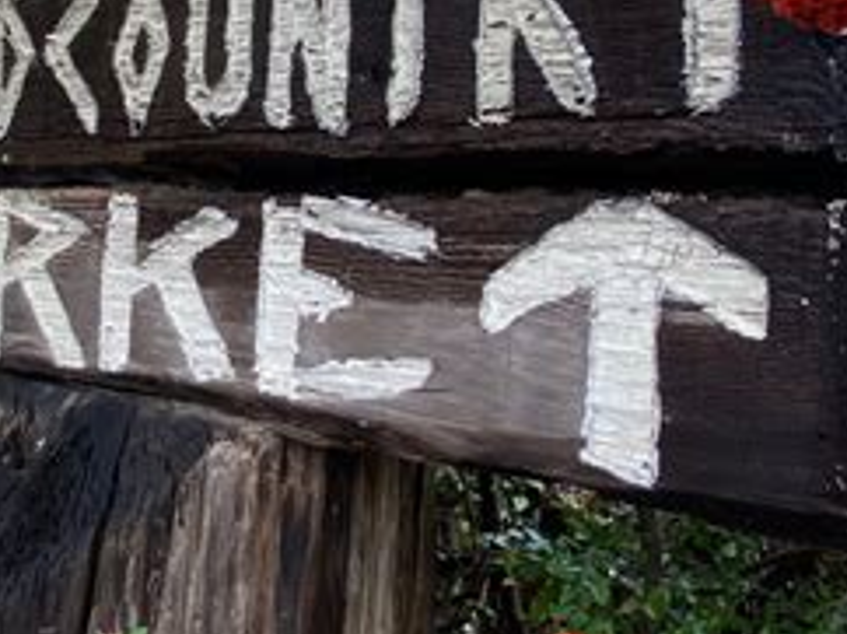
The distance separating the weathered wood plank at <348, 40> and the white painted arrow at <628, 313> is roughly 9 inches.
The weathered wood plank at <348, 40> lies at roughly 32 inches from the camera.
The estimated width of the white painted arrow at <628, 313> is 5 inches.
